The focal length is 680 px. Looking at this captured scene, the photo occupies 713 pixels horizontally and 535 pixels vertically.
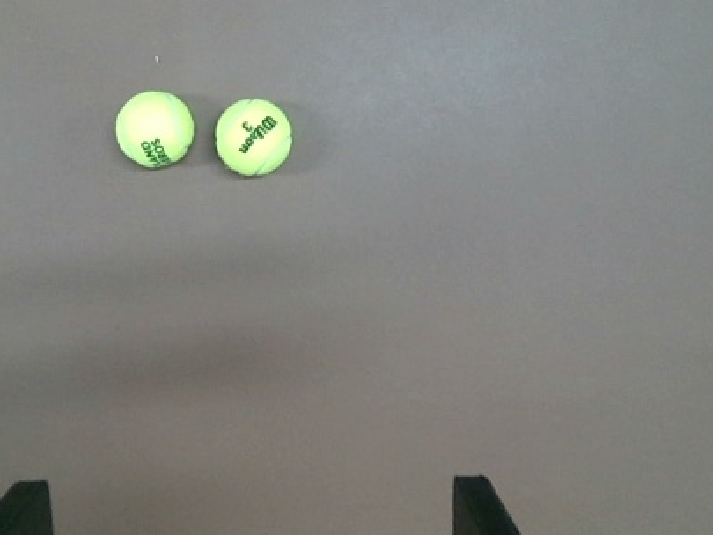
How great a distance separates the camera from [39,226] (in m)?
0.638

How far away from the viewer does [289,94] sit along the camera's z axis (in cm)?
62.8

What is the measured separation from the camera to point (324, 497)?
2.305ft

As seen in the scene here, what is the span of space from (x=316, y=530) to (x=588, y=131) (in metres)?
0.478

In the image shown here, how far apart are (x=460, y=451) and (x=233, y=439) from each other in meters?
0.228

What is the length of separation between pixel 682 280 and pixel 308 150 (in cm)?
37.8

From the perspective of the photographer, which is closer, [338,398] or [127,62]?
[127,62]

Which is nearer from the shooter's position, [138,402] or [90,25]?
[90,25]

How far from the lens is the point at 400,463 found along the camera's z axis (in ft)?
2.295

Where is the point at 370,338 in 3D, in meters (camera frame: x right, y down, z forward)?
(0.012, 0.069, 0.675)

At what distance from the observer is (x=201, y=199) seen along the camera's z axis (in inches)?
25.26

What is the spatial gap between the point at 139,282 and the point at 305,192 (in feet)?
0.605

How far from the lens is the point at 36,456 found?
680 millimetres

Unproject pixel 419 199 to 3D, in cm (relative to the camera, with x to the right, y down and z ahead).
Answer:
(5.9, -6.5, 65.2)

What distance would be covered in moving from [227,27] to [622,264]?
0.435 meters

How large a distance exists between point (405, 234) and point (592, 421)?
0.869 ft

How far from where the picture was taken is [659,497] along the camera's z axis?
719mm

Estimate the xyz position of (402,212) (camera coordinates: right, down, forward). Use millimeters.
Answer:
(42, -53, 653)

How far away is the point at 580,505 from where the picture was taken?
717mm

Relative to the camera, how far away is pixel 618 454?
2.324 feet

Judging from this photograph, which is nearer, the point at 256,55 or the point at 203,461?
the point at 256,55
